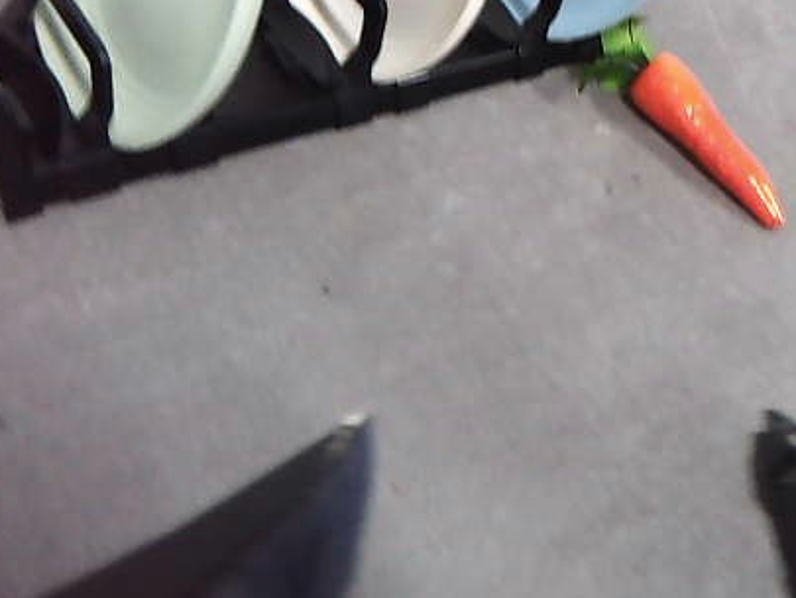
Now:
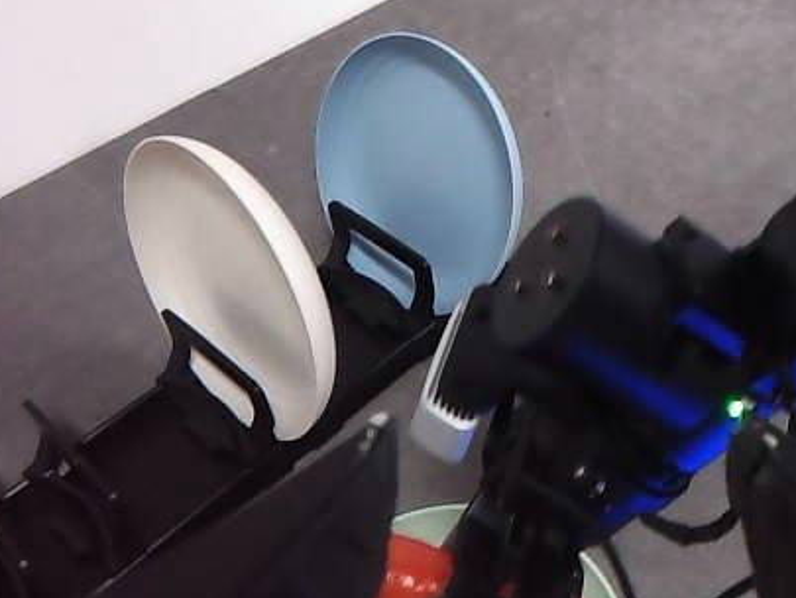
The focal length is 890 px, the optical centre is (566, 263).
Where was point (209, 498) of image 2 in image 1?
[283, 103]
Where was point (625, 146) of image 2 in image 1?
out of view
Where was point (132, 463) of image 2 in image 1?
hidden
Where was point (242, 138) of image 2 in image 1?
out of view
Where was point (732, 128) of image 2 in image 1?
out of view
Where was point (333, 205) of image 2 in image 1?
out of view
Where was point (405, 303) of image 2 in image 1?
[521, 18]
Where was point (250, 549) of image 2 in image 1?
on the gripper
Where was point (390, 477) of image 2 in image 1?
on the gripper
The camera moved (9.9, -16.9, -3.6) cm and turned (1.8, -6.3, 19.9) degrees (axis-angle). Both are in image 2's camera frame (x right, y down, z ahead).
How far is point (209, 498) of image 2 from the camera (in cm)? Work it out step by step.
In image 1: (283, 103)
Lens distortion: small
With the camera's turn undone = (283, 103) rotated by (-1.8, 6.3, -19.9) degrees = (355, 221)
Parallax in y = 221 − 498 = -277 px
Pixels from centre = 221 − 263 = -42 px
Depth = (focal length × move down − pixels from centre × move ahead) ÷ parallax = (890 × (-16.9) − (-42) × (-3.6)) ÷ (-277) = (-15041 − 151.2) ÷ (-277) = -15192.2 ÷ (-277) = 54.8 cm
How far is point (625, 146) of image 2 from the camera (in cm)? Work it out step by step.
In image 1: out of view, so can't triangulate
Depth by eye ≈ 82.0 cm
